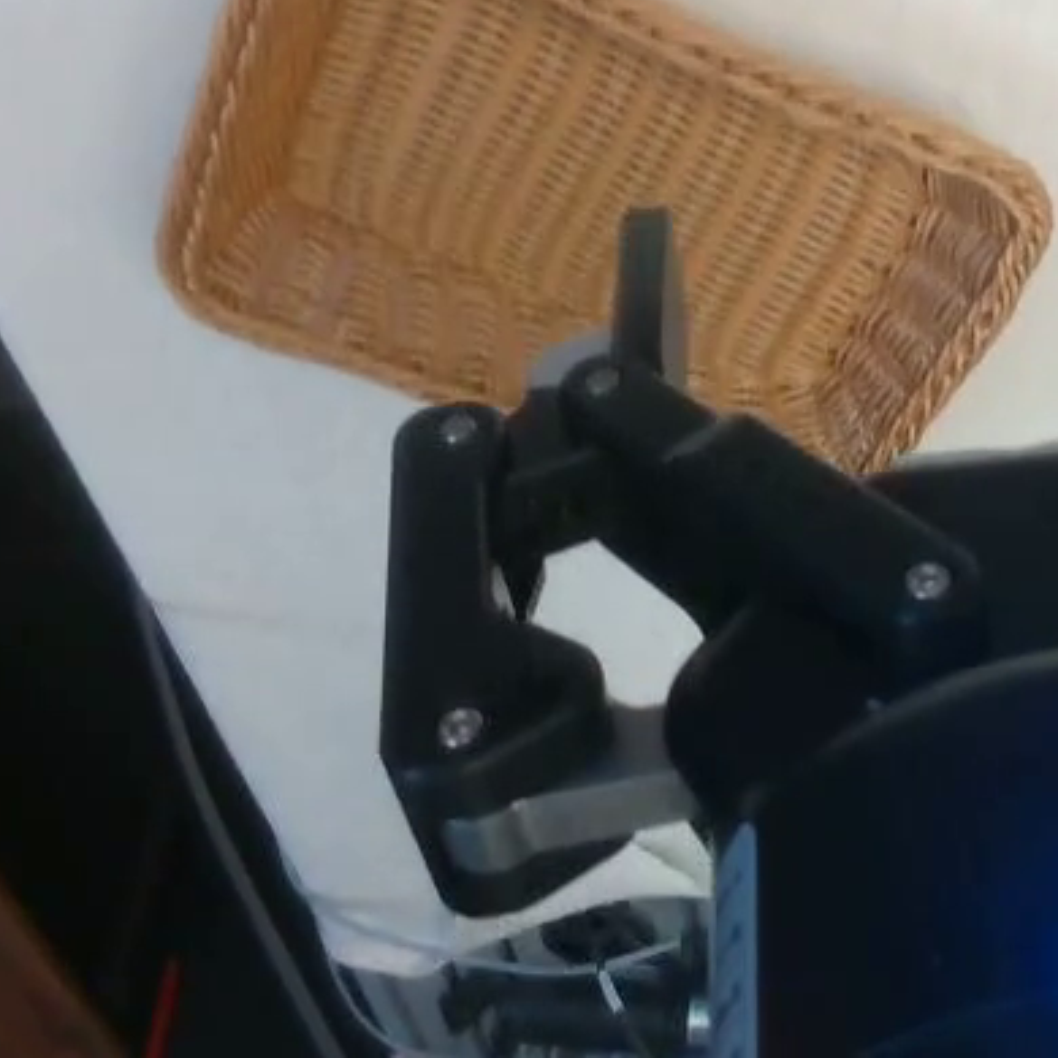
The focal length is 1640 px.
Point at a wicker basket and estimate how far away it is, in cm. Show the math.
Pixel: (438, 109)
Edges: (212, 59), (958, 379)
Apparent size = sqrt((958 - 212)^2 + (379 - 59)^2) = 812 px
Real size: about 29.7 cm
Depth = focal length * real size / apparent size = 1640 * 29.7 / 812 = 60.0 cm
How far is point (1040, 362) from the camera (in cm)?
73.1
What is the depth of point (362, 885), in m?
0.987
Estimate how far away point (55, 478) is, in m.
1.726
